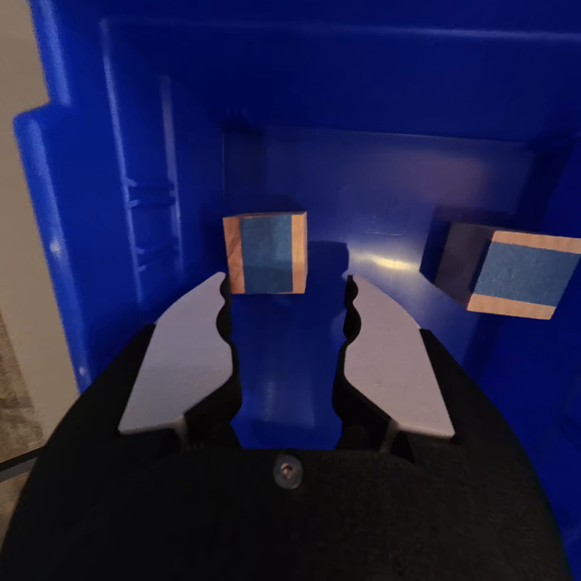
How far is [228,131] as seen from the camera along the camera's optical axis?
0.474 feet

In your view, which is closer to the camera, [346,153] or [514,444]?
[514,444]

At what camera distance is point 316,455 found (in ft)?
0.171

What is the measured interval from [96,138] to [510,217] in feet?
0.635

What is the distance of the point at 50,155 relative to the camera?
2.50 inches

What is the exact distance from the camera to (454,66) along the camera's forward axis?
0.078 m

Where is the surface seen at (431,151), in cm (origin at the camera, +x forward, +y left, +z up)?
(13.9, -7.6, 7.5)

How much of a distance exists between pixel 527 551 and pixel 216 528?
53 millimetres

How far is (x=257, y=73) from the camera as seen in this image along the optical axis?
3.58 inches

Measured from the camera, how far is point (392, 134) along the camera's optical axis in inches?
5.43

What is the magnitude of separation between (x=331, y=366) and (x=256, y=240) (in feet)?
0.374

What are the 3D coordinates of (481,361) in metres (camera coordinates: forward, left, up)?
(0.176, -0.130, -0.048)

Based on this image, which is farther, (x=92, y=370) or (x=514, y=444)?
(x=92, y=370)

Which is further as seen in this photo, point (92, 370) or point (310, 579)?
point (92, 370)

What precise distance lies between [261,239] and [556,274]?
135 millimetres

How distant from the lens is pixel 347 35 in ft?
0.228

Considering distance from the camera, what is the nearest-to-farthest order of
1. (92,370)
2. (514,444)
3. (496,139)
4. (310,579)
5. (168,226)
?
(310,579) < (514,444) < (92,370) < (168,226) < (496,139)

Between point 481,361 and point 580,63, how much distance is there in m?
0.161

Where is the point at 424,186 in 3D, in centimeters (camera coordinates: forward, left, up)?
(14.5, -7.5, 5.8)

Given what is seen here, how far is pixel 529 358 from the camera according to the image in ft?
0.476

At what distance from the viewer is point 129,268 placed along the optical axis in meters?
0.093

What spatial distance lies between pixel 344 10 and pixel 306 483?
0.104 m

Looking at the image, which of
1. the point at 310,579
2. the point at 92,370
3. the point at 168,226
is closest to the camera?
the point at 310,579
